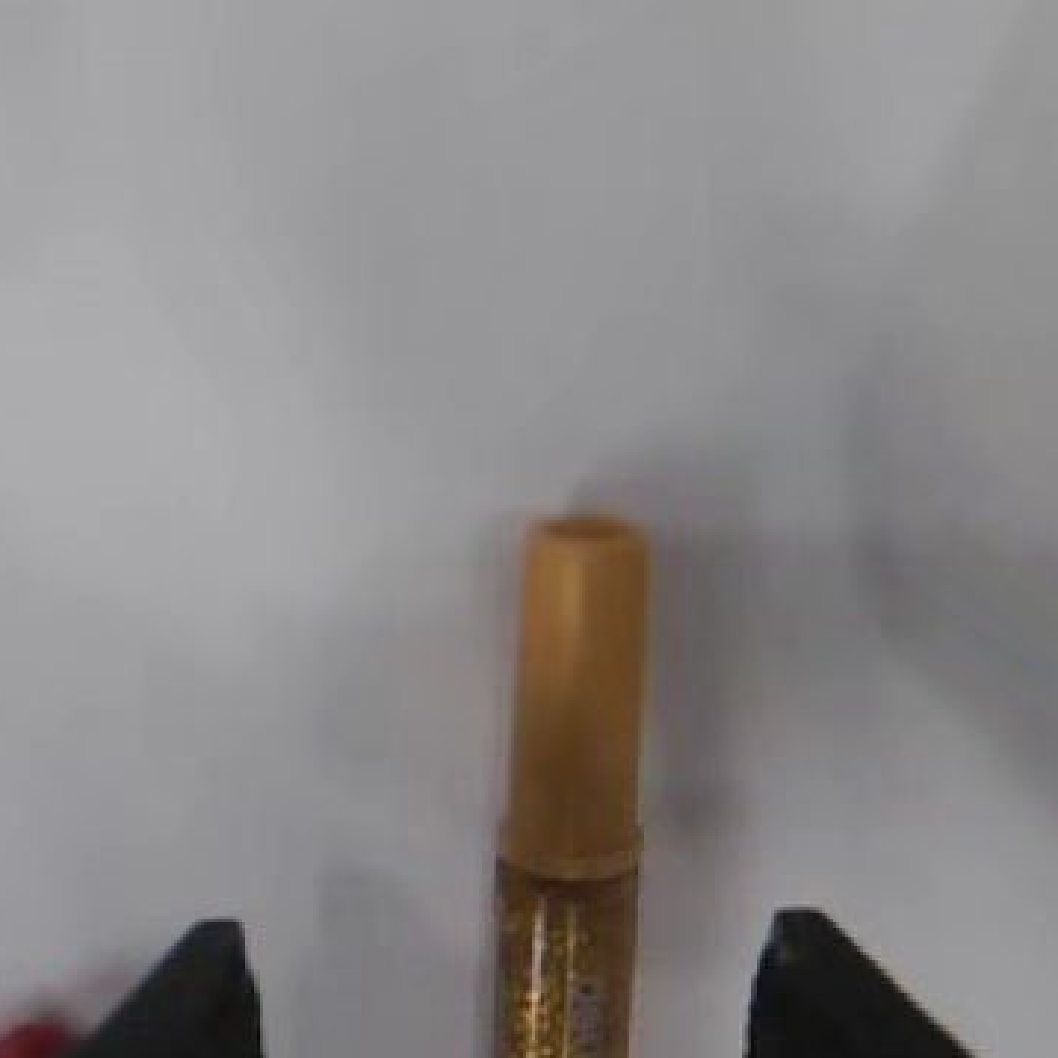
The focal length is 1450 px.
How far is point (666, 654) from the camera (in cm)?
14.2
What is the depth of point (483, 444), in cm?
13.6
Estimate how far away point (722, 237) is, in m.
0.13
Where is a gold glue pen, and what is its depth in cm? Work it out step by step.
Pixel: (562, 1006)
Endpoints: (496, 965), (635, 972)
Apparent span = √((635 − 496)² + (972 − 965)²) = 139 px
Real span ≈ 1.3 cm
Depth = focal length × real span / apparent span = 1450 × 1.3 / 139 = 13.6 cm
